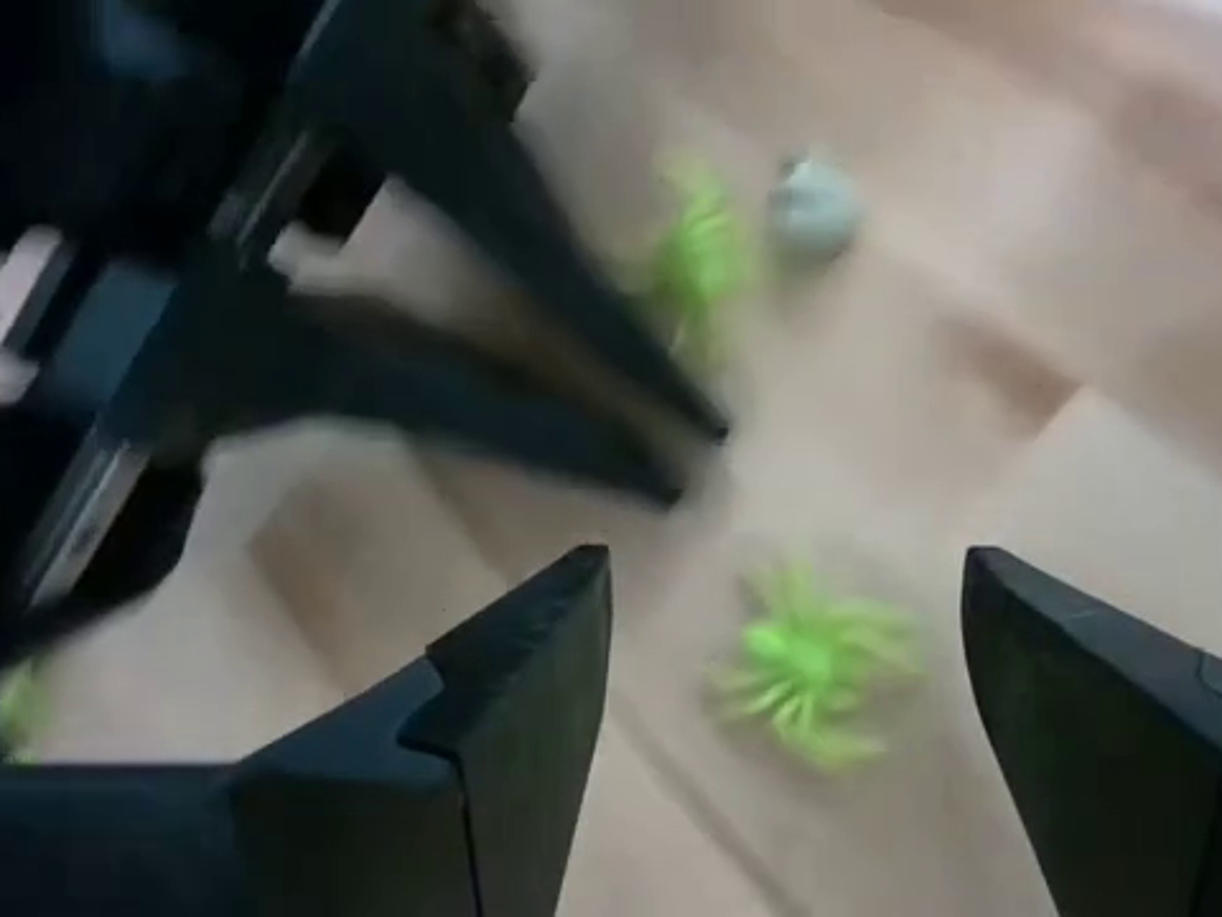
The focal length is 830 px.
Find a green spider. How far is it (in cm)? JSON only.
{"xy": [828, 640], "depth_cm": 12.6}
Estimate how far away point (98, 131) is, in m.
0.102
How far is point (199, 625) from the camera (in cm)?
18.3
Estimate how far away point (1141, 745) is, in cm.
7.0
